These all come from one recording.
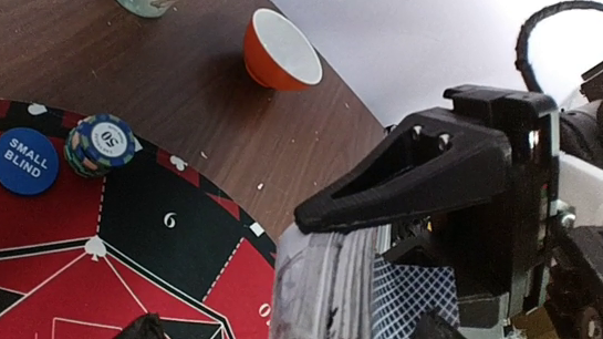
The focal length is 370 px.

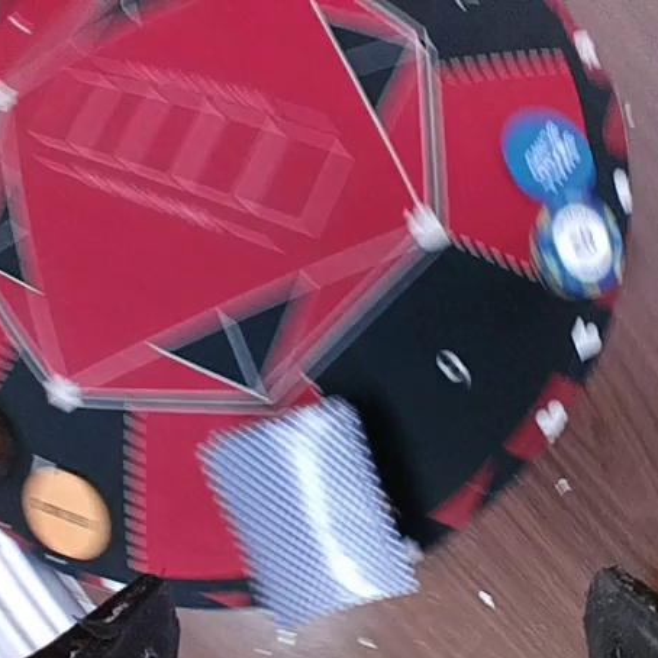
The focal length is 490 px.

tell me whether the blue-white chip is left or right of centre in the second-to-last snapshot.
left
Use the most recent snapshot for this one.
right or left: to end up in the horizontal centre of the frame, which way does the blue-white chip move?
left
